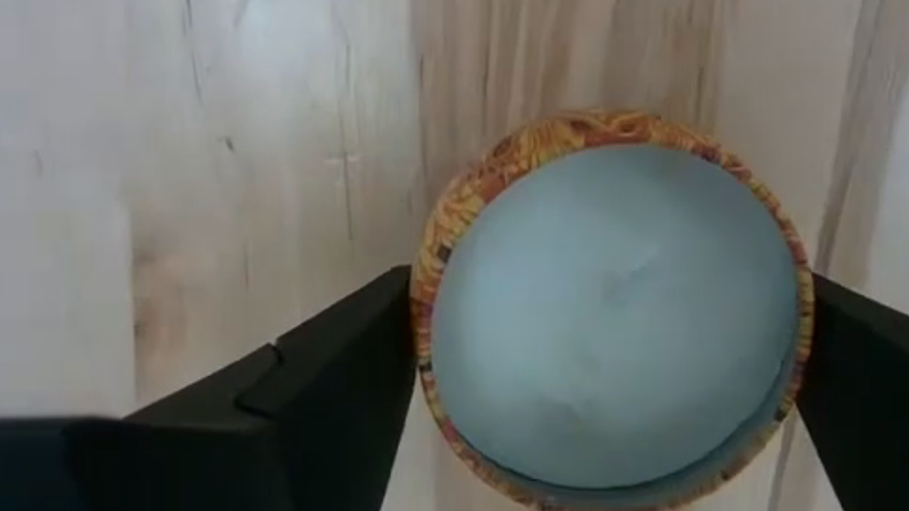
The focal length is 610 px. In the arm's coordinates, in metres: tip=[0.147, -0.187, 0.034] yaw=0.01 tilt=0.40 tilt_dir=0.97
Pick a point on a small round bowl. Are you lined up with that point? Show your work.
Small round bowl: pixel (611, 316)
Spot straight below the gripper: (601, 303)
Gap right in the image ≈ -0.004 m
Gap up in the image ≈ 0.001 m
Image right, in the arm's axes = (cos(yaw), sin(yaw)) = (cos(0.01), sin(0.01)) = (1.000, 0.010)
Image up, in the arm's axes = (-sin(yaw), cos(yaw)) = (-0.010, 1.000)
Move = gap right × image right + gap up × image up = -0.004 × (1.000, 0.010) + 0.001 × (-0.010, 1.000) = (-0.004, 0.001) m
New position = tip + move = (0.147, -0.187) + (-0.004, 0.001) = (0.143, -0.186) m
Length of the move = √((-0.004)² + 0.001²) = 0.004 m
Lined up (within 0.02 m)? 0.004 < 0.02, so yes
